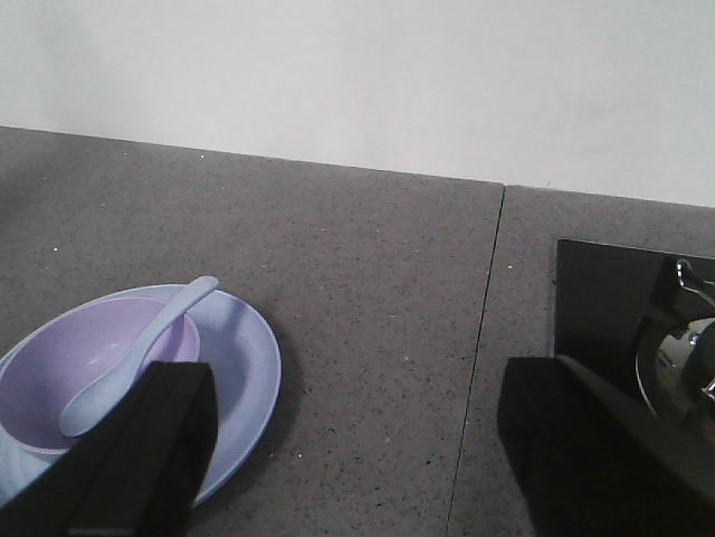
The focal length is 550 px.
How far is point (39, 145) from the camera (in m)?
0.793
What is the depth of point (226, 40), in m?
0.661
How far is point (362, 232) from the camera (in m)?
0.598
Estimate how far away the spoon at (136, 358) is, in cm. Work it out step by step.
Real size: about 15.5 cm
Edges: (62, 433), (216, 279)
Size in the image = sqrt((216 - 62)^2 + (433 - 279)^2) = 218 px
Distance = focal length * real size / size in the image = 550 * 15.5 / 218 = 39.1 cm
